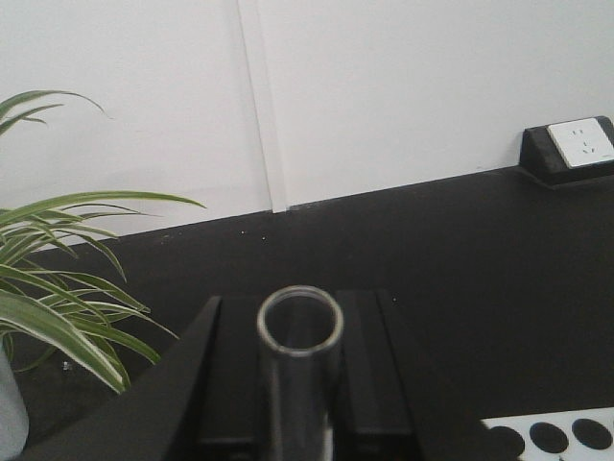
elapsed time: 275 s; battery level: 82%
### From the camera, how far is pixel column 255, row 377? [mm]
86

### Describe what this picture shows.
A dark gripper is around an upright dark cylinder with a grey ring on top, over a black table with a leafy green plant on the left and a white wall behind.

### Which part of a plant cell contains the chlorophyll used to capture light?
The chloroplast

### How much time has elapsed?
The elapsed time is 275 seconds.

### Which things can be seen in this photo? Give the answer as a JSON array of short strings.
["green leafy plant", "light grey plant pot", "black tabletop", "white wall", "black block with a white panel", "white strip with dark round holes", "dark gripper", "upright dark cylinder with a grey ring on top"]

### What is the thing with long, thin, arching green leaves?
A potted plant

